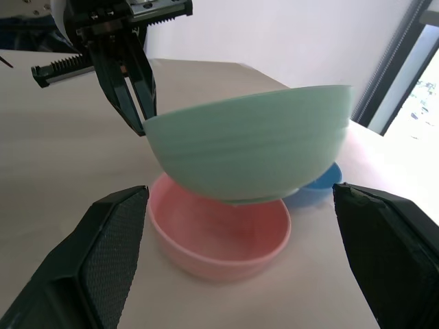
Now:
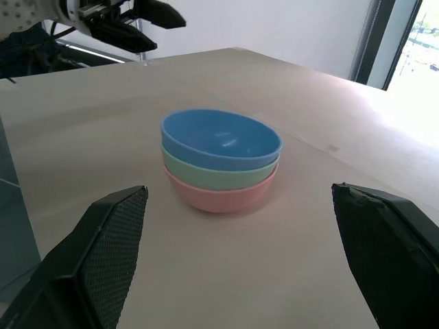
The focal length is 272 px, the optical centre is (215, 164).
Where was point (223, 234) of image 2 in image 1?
[214, 311]
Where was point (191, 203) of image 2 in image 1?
[178, 261]
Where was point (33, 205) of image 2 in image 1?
out of view
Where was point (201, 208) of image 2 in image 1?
[190, 270]
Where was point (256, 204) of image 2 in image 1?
[257, 269]
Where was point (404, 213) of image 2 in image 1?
on the gripper
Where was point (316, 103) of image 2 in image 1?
hidden
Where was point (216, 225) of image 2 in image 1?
[206, 296]
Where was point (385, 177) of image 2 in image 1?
hidden
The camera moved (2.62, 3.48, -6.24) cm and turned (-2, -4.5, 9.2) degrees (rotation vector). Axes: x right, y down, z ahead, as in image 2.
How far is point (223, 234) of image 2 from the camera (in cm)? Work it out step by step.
Match in image 1: (214, 311)
Lens distortion: small
Without the rotation = (214, 311) rotated by (2, 4.5, -9.2) degrees = (258, 296)
Parallax in y = 296 - 234 = 62 px
Pixels from centre = 296 - 164 = 132 px
Depth = (focal length × move down - pixels from centre × move ahead) / parallax = (272 × 3.48 - 132 × (-6.24)) / 62 = (946.56 - (-823.68)) / 62 = 1770.24 / 62 = 28.6 cm
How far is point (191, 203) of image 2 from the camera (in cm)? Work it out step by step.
Match in image 1: (178, 261)
Lens distortion: small
Without the rotation = (178, 261) rotated by (2, 4.5, -9.2) degrees = (215, 253)
Parallax in y = 253 - 203 = 50 px
Pixels from centre = 253 - 164 = 89 px
Depth = (focal length × move down - pixels from centre × move ahead) / parallax = (272 × 3.48 - 89 × (-6.24)) / 50 = (946.56 - (-555.36)) / 50 = 1501.92 / 50 = 30.0 cm
